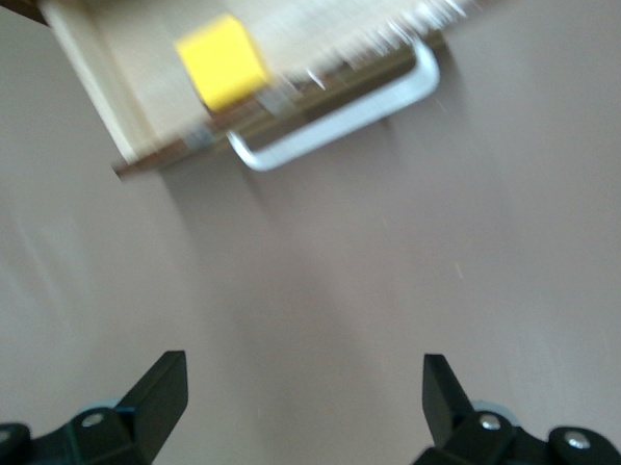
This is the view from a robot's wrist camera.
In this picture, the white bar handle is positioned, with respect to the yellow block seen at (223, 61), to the right.
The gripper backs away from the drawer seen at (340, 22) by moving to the left.
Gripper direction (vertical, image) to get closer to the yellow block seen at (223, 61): up.
